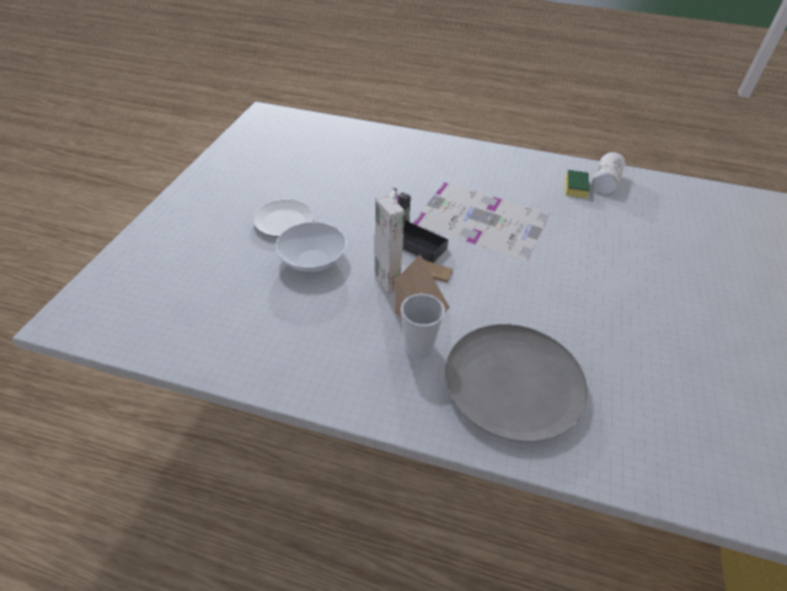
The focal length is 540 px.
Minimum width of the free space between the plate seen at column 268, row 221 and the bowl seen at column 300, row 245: 2.2 centimeters
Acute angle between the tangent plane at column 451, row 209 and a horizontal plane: 0 degrees
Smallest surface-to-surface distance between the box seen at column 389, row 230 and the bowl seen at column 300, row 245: 7.3 centimeters
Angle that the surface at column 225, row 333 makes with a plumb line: 90 degrees
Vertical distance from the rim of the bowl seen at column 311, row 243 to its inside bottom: 4.8 centimeters
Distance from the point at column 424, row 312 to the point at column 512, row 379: 20.8 centimeters
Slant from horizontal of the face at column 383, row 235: 90 degrees
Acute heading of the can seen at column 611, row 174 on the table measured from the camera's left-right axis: 64 degrees
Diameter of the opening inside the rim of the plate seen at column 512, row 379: 25.9 centimeters
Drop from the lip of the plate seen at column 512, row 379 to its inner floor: 1.8 centimeters
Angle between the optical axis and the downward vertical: 44 degrees
